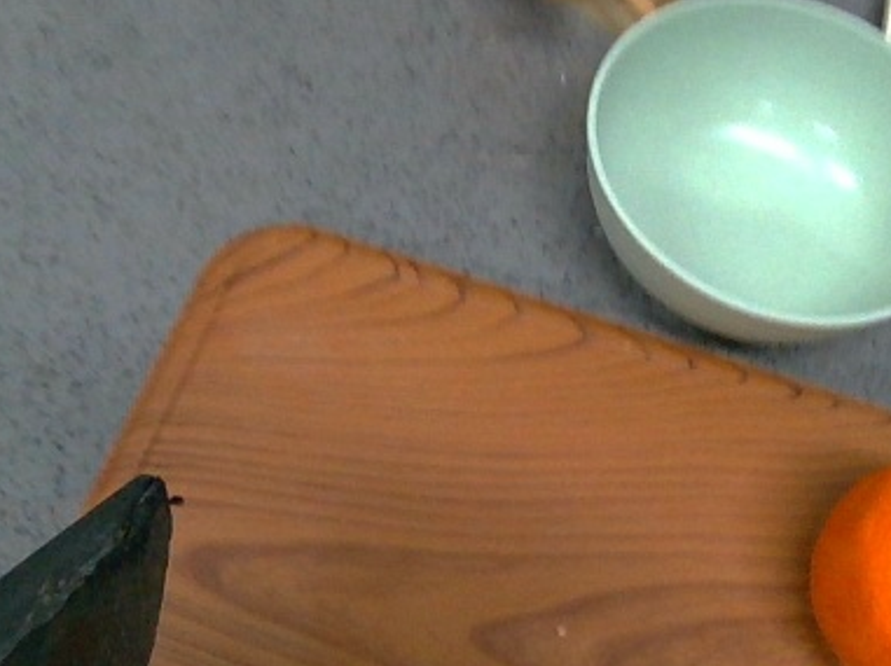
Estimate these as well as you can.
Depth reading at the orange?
Roughly 250 millimeters from the viewpoint.

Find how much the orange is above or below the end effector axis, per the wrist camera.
108 millimeters down in the tool frame.

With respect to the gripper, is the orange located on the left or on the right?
Right.

